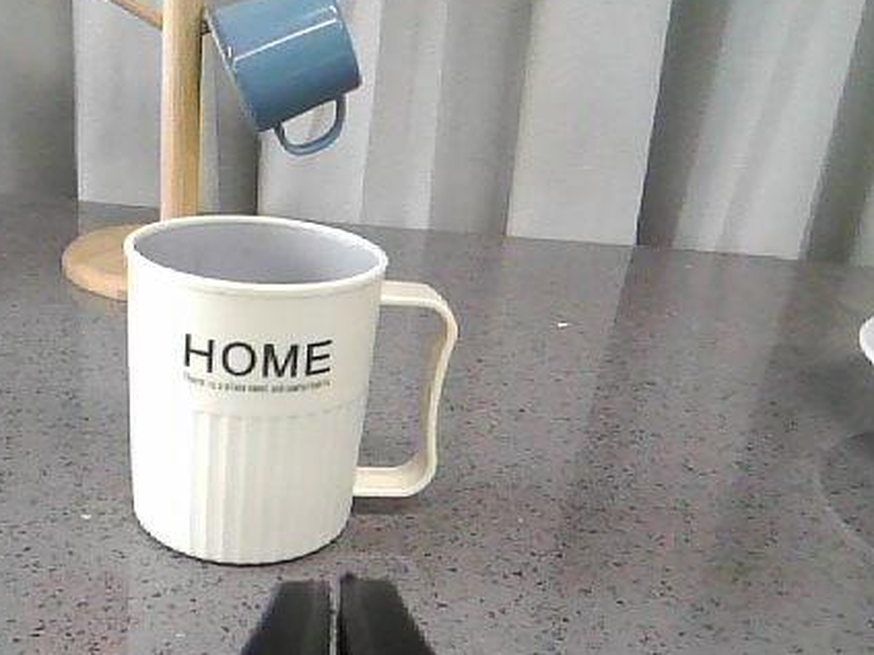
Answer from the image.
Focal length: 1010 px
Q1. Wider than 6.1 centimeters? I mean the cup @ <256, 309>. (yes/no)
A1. yes

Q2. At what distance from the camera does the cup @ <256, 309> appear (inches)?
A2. It's about 11.3 inches away.

